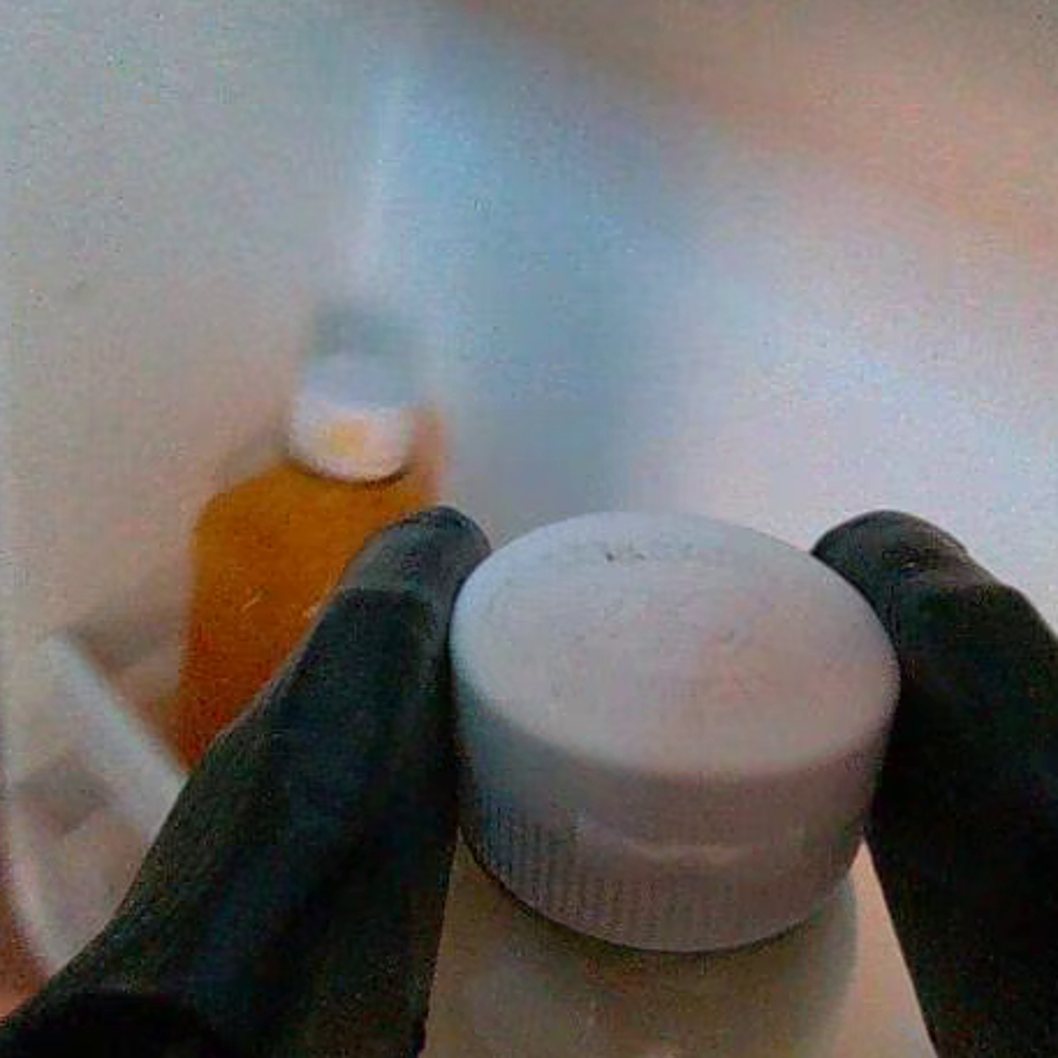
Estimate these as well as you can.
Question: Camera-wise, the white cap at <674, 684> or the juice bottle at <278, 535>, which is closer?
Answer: white cap

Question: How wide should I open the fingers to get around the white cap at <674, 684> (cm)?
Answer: 3.3

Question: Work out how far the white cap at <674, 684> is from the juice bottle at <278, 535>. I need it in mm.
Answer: 157

